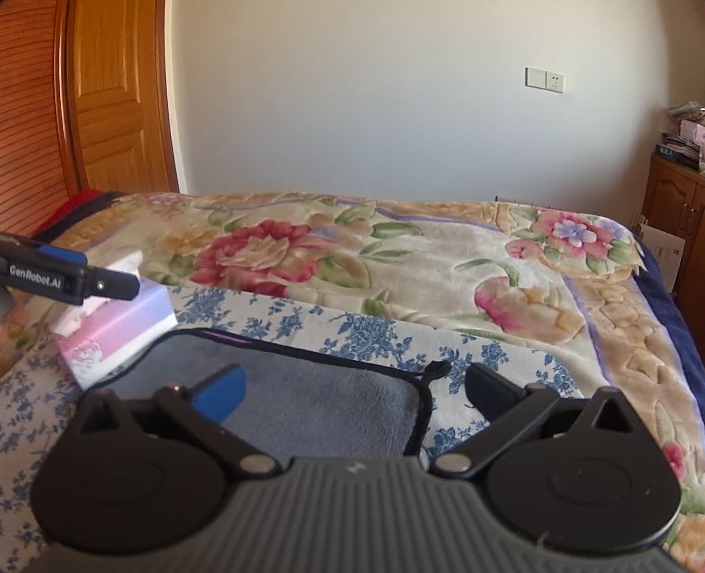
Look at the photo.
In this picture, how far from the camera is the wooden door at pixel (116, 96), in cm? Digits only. 115.0
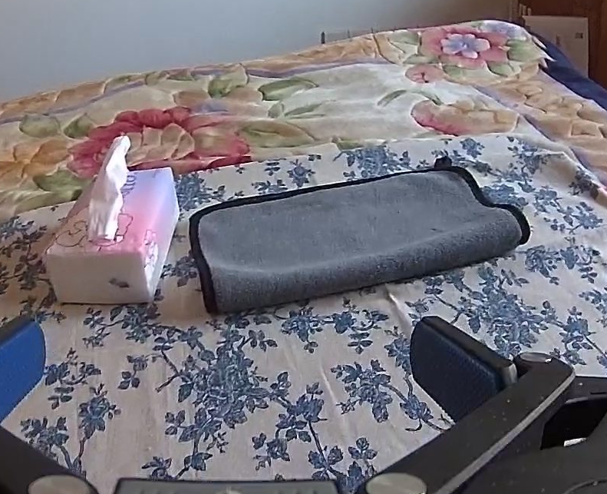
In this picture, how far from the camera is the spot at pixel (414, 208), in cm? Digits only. 56.2
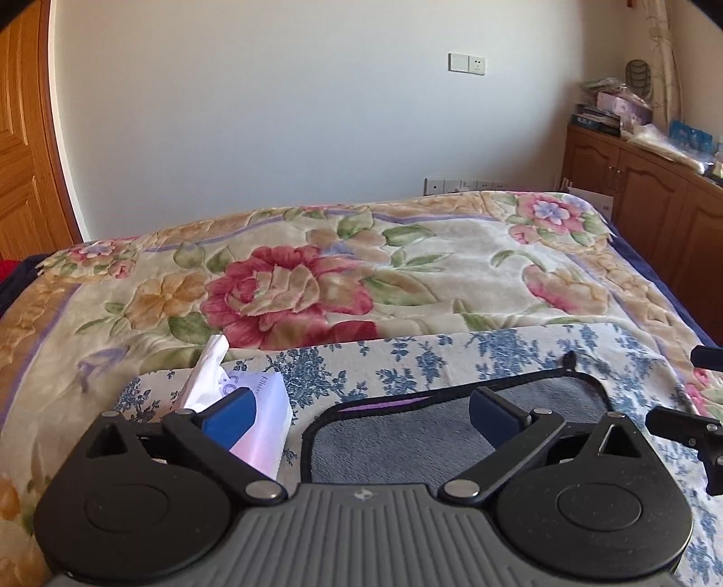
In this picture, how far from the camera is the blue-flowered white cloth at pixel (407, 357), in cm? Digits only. 35.3
